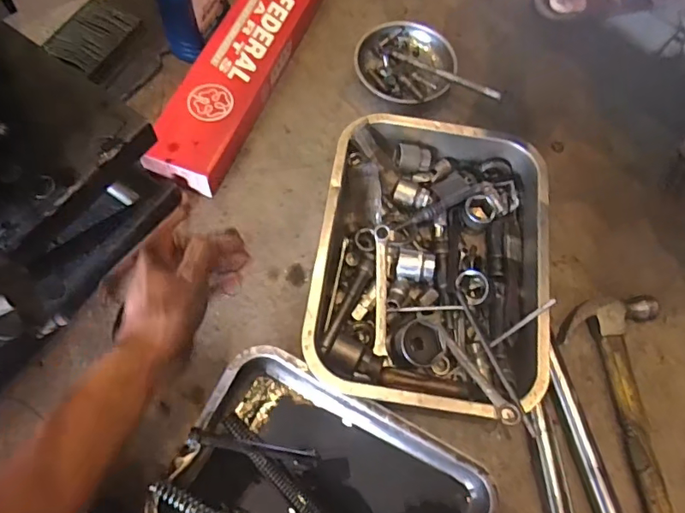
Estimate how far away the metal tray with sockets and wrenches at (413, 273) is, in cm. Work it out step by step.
Edge pixels: (423, 118), (423, 408)
Actual size ≈ 34.9 cm
Size in pixels = 408 - 118 = 290 px
Focal length ≈ 520 px
Depth = focal length · actual size / size in pixels = 520 · 34.9 / 290 = 62.6 cm
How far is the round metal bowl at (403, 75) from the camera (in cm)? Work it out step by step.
Edge pixels: (353, 63), (457, 63)
Actual size ≈ 15.2 cm
Size in pixels = 457 - 353 = 104 px
Depth = focal length · actual size / size in pixels = 520 · 15.2 / 104 = 76.0 cm
